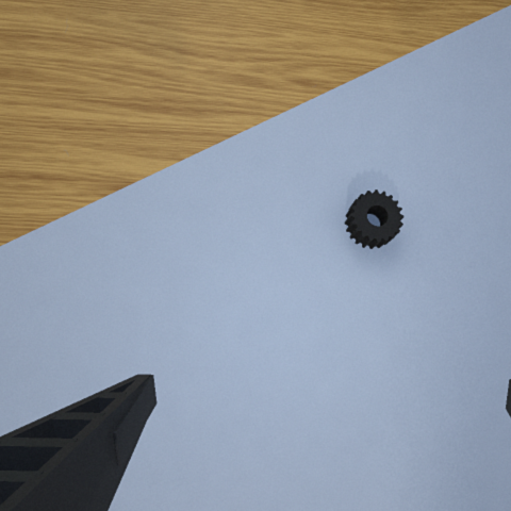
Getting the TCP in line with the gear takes 3 cm to the right and 1 cm up.
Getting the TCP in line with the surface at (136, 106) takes 12 cm to the left and 7 cm up.
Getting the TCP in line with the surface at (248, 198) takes 5 cm to the left and 2 cm up.
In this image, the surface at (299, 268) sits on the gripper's left.
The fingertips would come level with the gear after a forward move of 18 cm.
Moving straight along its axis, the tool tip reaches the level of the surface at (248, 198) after 18 cm.
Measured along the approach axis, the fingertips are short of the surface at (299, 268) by 16 cm.
